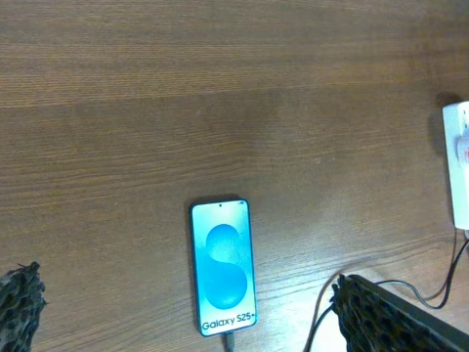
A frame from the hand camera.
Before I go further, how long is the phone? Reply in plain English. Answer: Probably 6.1 inches.
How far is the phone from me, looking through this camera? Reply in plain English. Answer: The camera is 14.9 inches from the phone.
